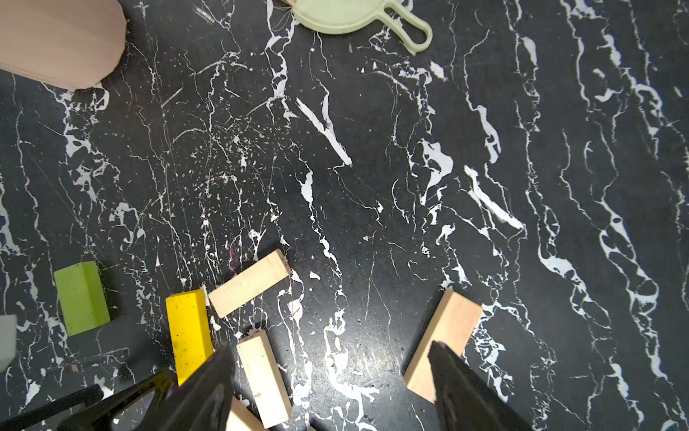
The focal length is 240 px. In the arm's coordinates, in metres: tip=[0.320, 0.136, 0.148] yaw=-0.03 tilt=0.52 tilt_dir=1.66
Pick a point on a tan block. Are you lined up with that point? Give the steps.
Tan block: at (254, 351)
Spot straight below the gripper: (345, 283)
Gap right in the picture ≈ -0.082 m
Gap up in the picture ≈ -0.056 m
Picture right, in the arm's axes = (cos(yaw), sin(yaw)) = (cos(-0.03), sin(-0.03)) = (1.000, -0.030)
Picture up, in the arm's axes = (-sin(yaw), cos(yaw)) = (0.030, 1.000)
Move = gap right × picture right + gap up × picture up = -0.082 × (1.000, -0.030) + (-0.056) × (0.030, 1.000) = (-0.084, -0.054) m
Goal = tip + move = (0.320, 0.136) + (-0.084, -0.054) = (0.236, 0.082) m
Length of the move = √((-0.084)² + (-0.054)²) = 0.100 m
Lined up (within 0.02 m)? 0.100 ≥ 0.02, so no
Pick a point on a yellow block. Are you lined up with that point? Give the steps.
Yellow block: at (187, 318)
Spot straight below the gripper: (345, 283)
Gap right in the picture ≈ -0.146 m
Gap up in the picture ≈ -0.029 m
Picture right, in the arm's axes = (cos(yaw), sin(yaw)) = (cos(-0.03), sin(-0.03)) = (1.000, -0.030)
Picture up, in the arm's axes = (-sin(yaw), cos(yaw)) = (0.030, 1.000)
Move = gap right × picture right + gap up × picture up = -0.146 × (1.000, -0.030) + (-0.029) × (0.030, 1.000) = (-0.147, -0.025) m
Goal = tip + move = (0.320, 0.136) + (-0.147, -0.025) = (0.173, 0.111) m
Length of the move = √((-0.147)² + (-0.025)²) = 0.149 m
Lined up (within 0.02 m)? 0.149 ≥ 0.02, so no
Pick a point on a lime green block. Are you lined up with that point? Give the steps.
Lime green block: at (77, 279)
Spot straight below the gripper: (345, 283)
Gap right in the picture ≈ -0.256 m
Gap up in the picture ≈ 0.002 m
Picture right, in the arm's axes = (cos(yaw), sin(yaw)) = (cos(-0.03), sin(-0.03)) = (1.000, -0.030)
Picture up, in the arm's axes = (-sin(yaw), cos(yaw)) = (0.030, 1.000)
Move = gap right × picture right + gap up × picture up = -0.256 × (1.000, -0.030) + 0.002 × (0.030, 1.000) = (-0.256, 0.010) m
Goal = tip + move = (0.320, 0.136) + (-0.256, 0.010) = (0.064, 0.146) m
Length of the move = √((-0.256)² + 0.010²) = 0.256 m
Lined up (within 0.02 m)? 0.256 ≥ 0.02, so no
